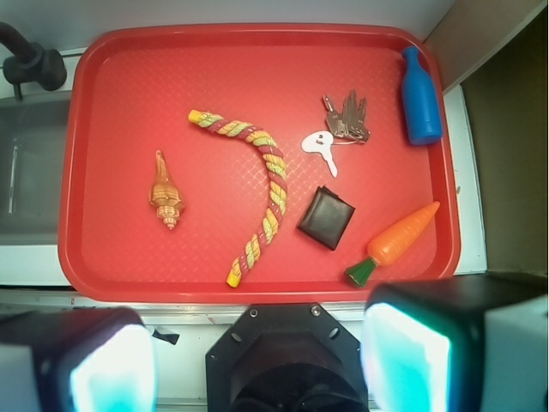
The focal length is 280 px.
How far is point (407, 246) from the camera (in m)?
0.273
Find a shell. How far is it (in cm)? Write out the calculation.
Pixel: (165, 192)
Edges: (149, 196), (174, 185)
Size in the image = √((174 − 149)² + (196 − 185)²) = 27 px
Real size ≈ 2.6 cm
Depth = focal length × real size / size in the image = 280 × 2.6 / 27 = 27.0 cm
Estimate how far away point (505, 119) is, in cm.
28.1
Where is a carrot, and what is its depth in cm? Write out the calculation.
Pixel: (396, 243)
Edges: (385, 230), (404, 251)
Size in the image = √((404 − 385)² + (251 − 230)²) = 28 px
Real size ≈ 2.7 cm
Depth = focal length × real size / size in the image = 280 × 2.7 / 28 = 27.0 cm
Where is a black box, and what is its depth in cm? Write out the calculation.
Pixel: (326, 217)
Edges: (315, 239), (337, 197)
Size in the image = √((337 − 315)² + (239 − 197)²) = 47 px
Real size ≈ 4.7 cm
Depth = focal length × real size / size in the image = 280 × 4.7 / 47 = 28.0 cm
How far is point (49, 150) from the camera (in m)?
0.297
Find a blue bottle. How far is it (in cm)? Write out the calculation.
Pixel: (419, 98)
Edges: (402, 98), (435, 93)
Size in the image = √((435 − 402)² + (98 − 93)²) = 33 px
Real size ≈ 3.5 cm
Depth = focal length × real size / size in the image = 280 × 3.5 / 33 = 29.7 cm
